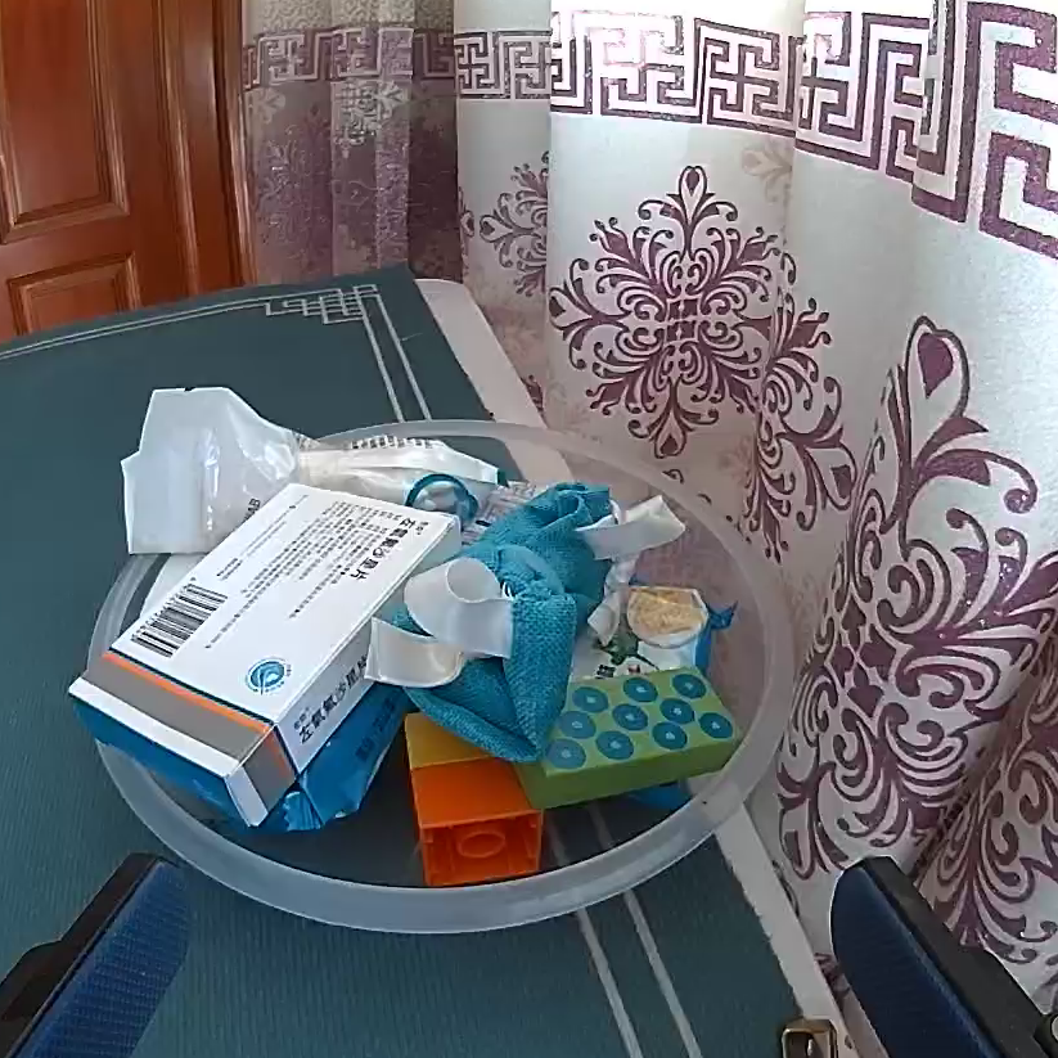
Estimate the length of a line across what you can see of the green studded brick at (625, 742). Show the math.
Physical size ≈ 3.1 cm
Edges: (612, 679), (636, 790)
Apparent size = sqrt((636 - 612)^2 + (790 - 679)^2) = 114 px
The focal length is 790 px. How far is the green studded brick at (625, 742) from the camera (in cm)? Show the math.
Distance = focal length * physical size / apparent size = 790 * 3.1 / 114 = 21.5 cm
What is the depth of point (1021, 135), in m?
0.086
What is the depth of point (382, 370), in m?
0.449
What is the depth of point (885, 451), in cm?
14.7
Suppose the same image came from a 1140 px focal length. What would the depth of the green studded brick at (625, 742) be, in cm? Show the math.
Distance = focal length * physical size / apparent size = 1140 * 3.1 / 114 = 31.0 cm
